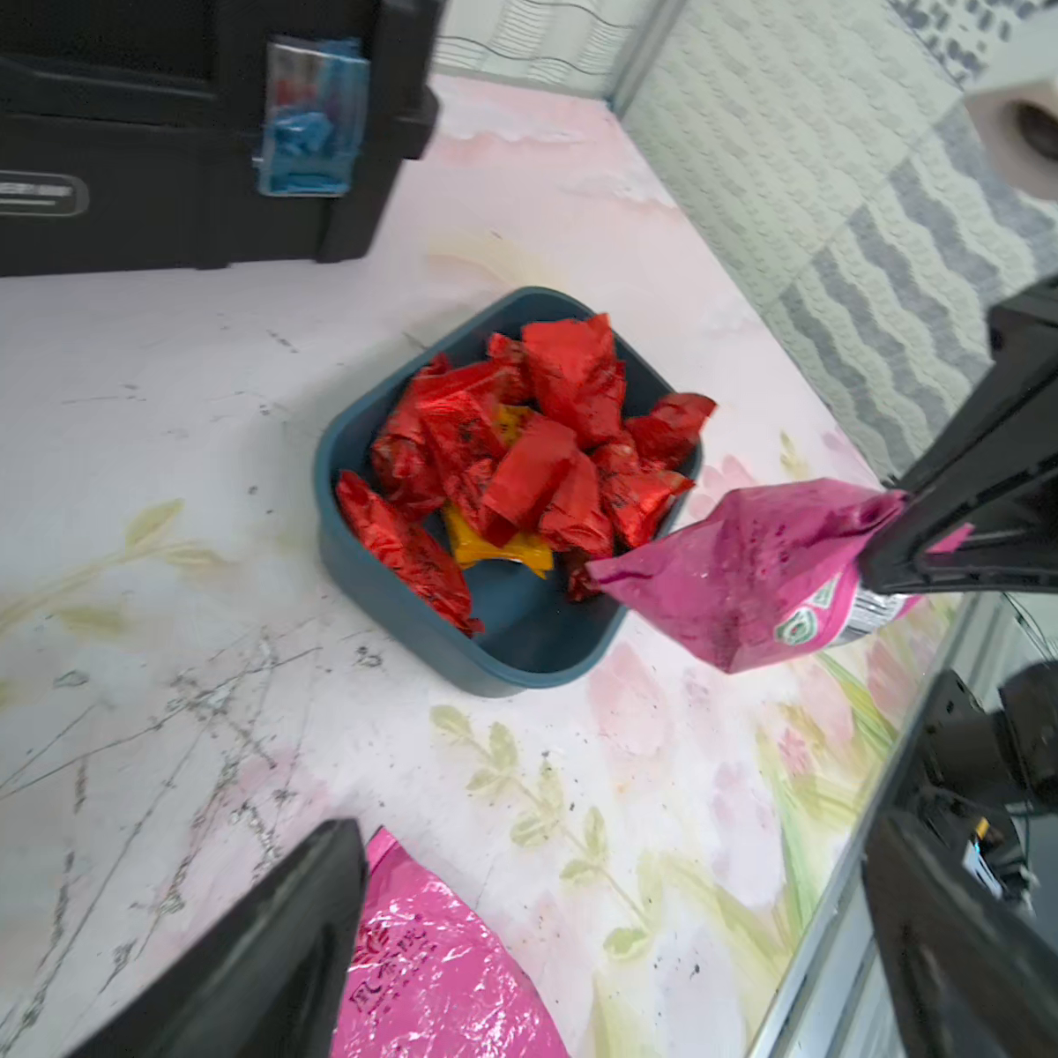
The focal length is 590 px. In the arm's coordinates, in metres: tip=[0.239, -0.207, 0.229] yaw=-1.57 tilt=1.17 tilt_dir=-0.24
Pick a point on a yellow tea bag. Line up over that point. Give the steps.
Yellow tea bag: at (484, 551)
Going straight down, the gripper lands at: (383, 927)
Offset right in the picture ~ 0.018 m
Offset up in the picture ~ 0.162 m
Picture right, in the arm's axes = (cos(yaw), sin(yaw)) = (cos(-1.57), sin(-1.57)) = (0.001, -1.000)
Picture up, in the arm's axes = (-sin(yaw), cos(yaw)) = (1.000, 0.001)
Move = offset right * picture right + offset up * picture up = 0.018 * (0.001, -1.000) + 0.162 * (1.000, 0.001) = (0.162, -0.018) m
Target = tip + move = (0.239, -0.207) + (0.162, -0.018) = (0.401, -0.225) m
Length of the move = sqrt(0.162**2 + (-0.018)**2) = 0.163 m
Lined up before moving (within 0.02 m)? 0.163 >= 0.02, so no
